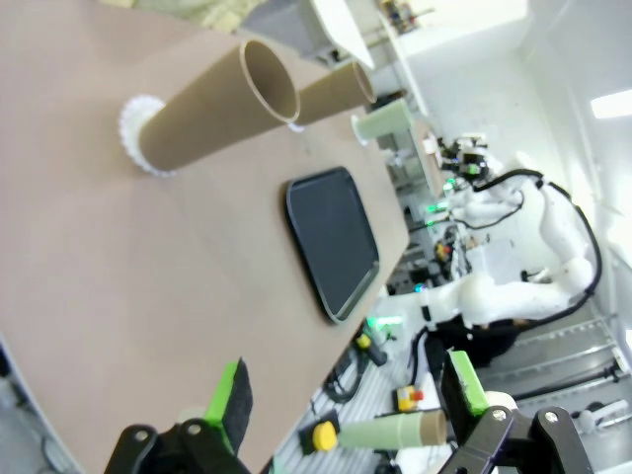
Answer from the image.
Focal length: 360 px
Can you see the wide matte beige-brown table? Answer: Yes.
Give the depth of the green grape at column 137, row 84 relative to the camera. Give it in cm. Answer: I don't see any green grape in this image.
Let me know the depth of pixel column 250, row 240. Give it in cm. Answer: 47.5 centimeters, roughly.
